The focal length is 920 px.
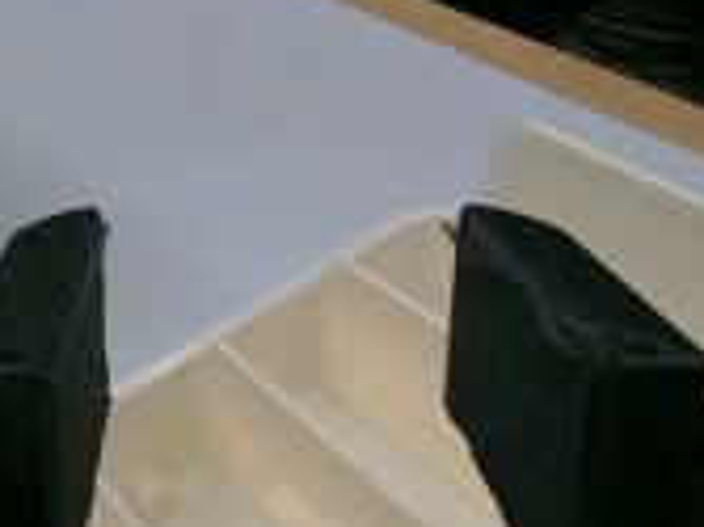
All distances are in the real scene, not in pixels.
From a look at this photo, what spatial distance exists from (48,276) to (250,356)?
0.200 m

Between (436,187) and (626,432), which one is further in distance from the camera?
(436,187)

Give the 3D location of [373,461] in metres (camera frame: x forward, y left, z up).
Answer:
(0.300, -0.005, -0.063)

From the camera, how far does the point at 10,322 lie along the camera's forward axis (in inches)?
2.92

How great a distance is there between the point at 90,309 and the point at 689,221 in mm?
221

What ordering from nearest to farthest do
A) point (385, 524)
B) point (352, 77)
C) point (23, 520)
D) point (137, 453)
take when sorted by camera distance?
point (23, 520), point (385, 524), point (137, 453), point (352, 77)

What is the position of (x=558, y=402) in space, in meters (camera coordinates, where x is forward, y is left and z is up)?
(0.081, -0.017, -0.012)

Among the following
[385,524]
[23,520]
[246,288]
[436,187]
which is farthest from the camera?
[436,187]

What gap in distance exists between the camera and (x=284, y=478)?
26.6 cm

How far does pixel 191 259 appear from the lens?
14.60 inches

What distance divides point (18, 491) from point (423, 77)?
44.4 centimetres

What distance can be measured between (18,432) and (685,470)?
52 mm

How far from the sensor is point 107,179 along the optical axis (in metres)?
0.407

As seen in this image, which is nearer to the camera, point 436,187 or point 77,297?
point 77,297

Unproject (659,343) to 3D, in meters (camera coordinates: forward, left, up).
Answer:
(0.078, -0.024, -0.006)

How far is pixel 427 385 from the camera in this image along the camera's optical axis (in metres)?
0.282

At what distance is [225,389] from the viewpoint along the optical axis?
0.875 ft

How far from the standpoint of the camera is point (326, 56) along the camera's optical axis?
0.506 metres

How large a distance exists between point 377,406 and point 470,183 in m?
0.154

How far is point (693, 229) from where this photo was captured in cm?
27.2

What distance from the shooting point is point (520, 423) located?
0.089m

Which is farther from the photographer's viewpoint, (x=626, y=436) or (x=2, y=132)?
(x=2, y=132)

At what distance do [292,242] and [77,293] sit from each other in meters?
0.304
